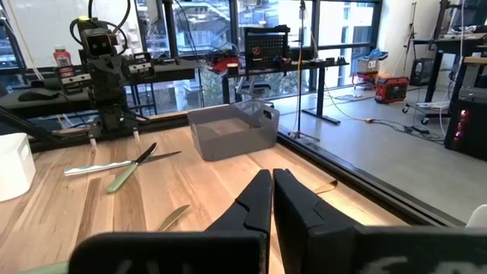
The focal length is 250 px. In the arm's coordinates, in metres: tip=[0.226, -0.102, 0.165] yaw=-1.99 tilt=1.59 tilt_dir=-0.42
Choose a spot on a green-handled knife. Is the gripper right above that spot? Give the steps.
Green-handled knife: pixel (120, 179)
Going straight down, the gripper lands: below the image
Error right in the image: about -0.261 m
Error up in the image: about 0.322 m
Image right, in the arm's axes = (cos(yaw), sin(yaw)) = (cos(-1.99), sin(-1.99)) = (-0.407, -0.913)
Image up, in the arm's axes = (-sin(yaw), cos(yaw)) = (0.913, -0.407)
Move = error right * image right + error up * image up = -0.261 * (-0.407, -0.913) + 0.322 * (0.913, -0.407) = (0.400, 0.107) m
Target = tip + move = (0.226, -0.102) + (0.400, 0.107) = (0.626, 0.005) m
Distance to move = sqrt(0.400^2 + 0.107^2) = 0.414 m
Lined up (within 0.02 m)? 0.414 >= 0.02, so no
